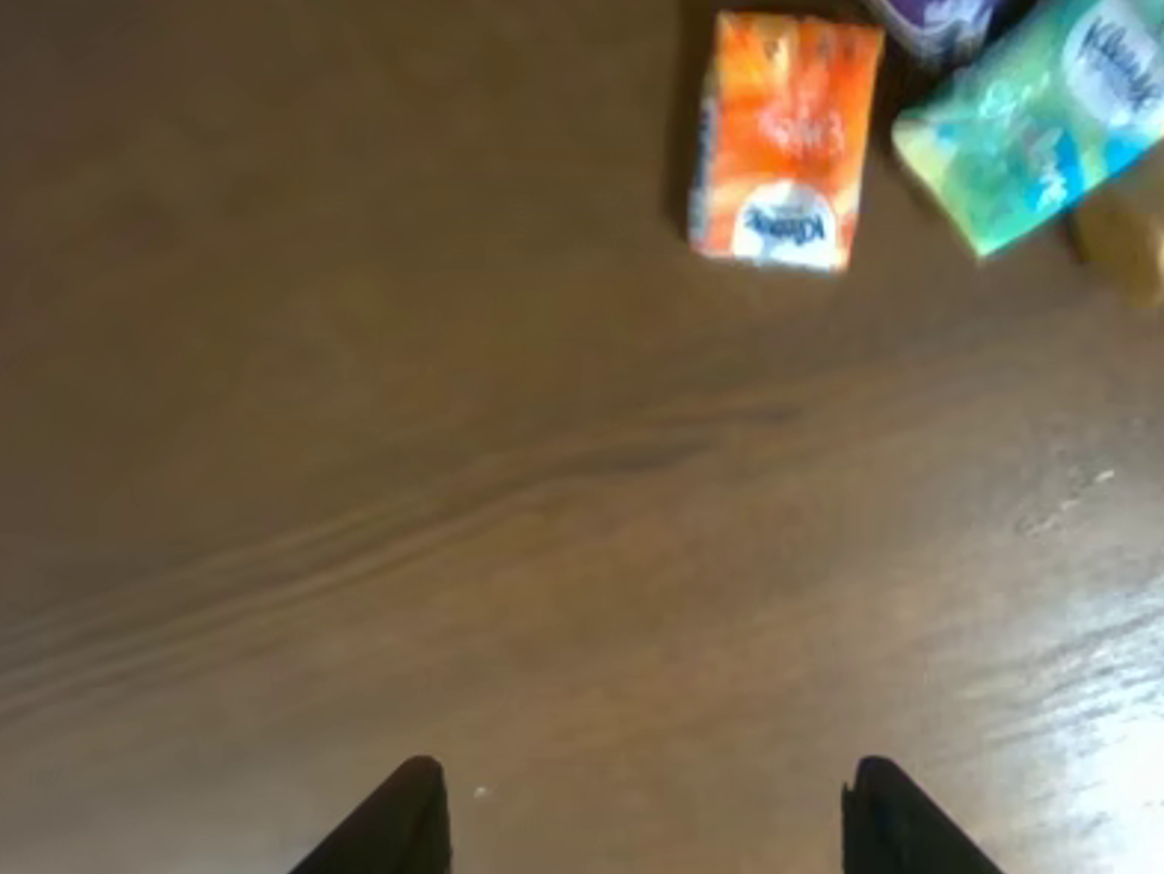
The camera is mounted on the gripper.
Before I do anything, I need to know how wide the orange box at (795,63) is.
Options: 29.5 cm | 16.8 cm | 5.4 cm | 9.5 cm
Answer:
5.4 cm
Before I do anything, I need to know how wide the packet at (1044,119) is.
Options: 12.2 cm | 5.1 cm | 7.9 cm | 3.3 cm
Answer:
5.1 cm
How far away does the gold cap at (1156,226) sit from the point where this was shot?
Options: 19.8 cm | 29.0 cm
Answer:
29.0 cm
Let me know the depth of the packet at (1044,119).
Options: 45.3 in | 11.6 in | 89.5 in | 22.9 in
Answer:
11.6 in
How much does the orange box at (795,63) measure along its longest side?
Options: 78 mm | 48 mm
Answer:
78 mm
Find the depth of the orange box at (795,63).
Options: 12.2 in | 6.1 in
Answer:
12.2 in
